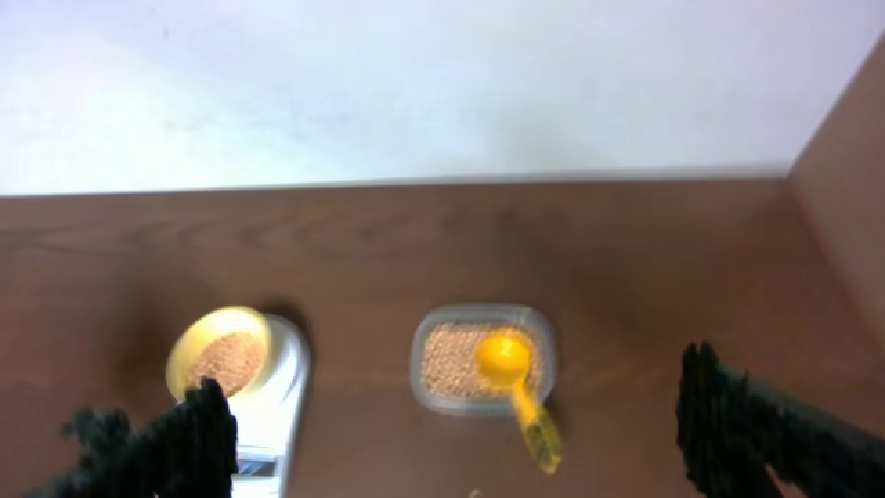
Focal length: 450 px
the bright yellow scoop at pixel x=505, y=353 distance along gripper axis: 0.356 m
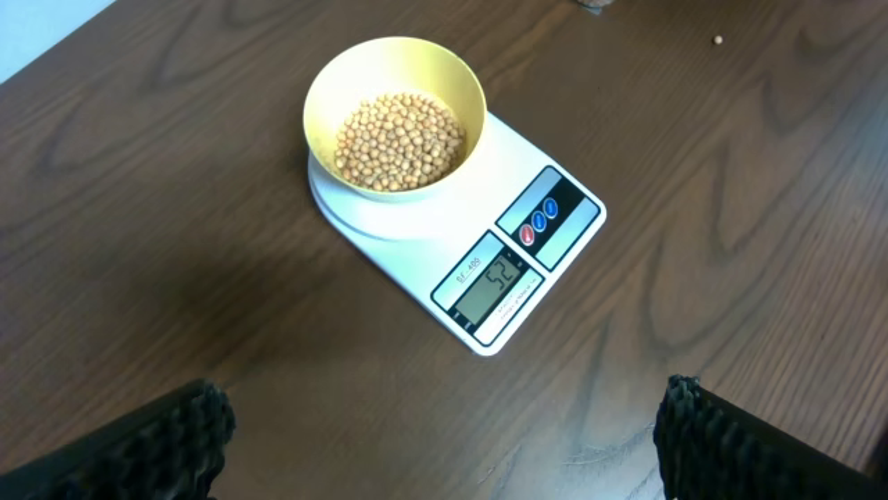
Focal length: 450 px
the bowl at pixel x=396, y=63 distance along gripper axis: 0.277 m
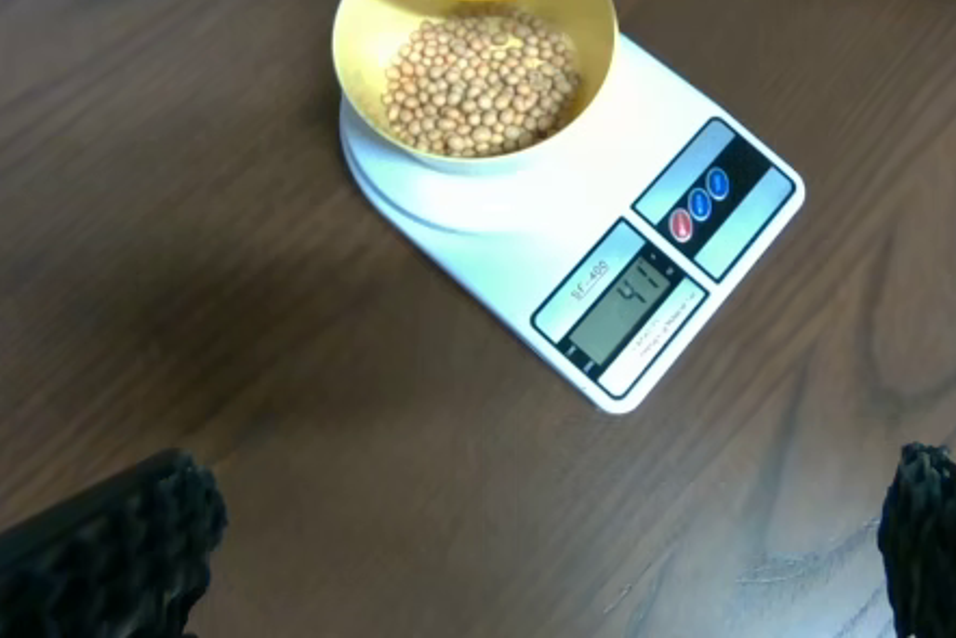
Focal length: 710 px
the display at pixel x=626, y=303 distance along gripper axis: 0.210 m
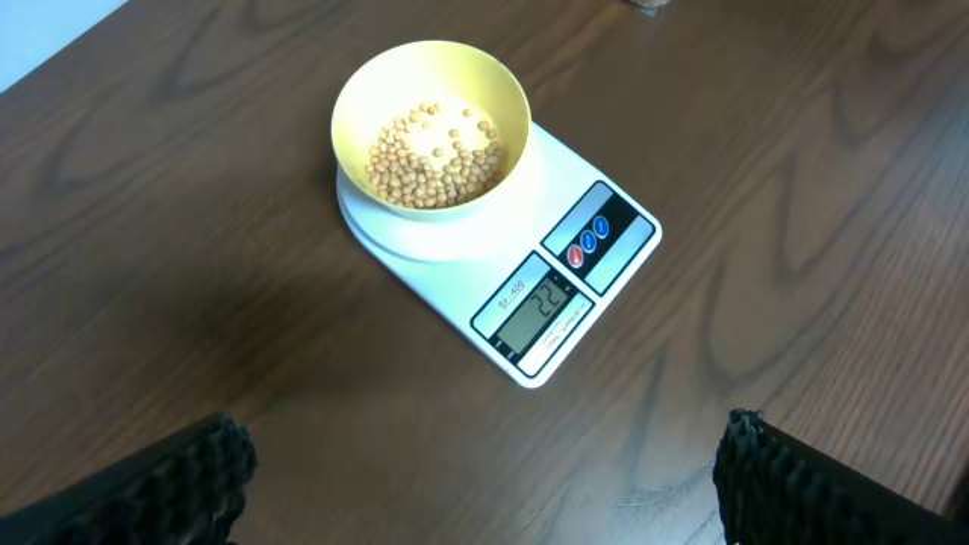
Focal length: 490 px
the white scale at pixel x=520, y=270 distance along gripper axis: 0.226 m
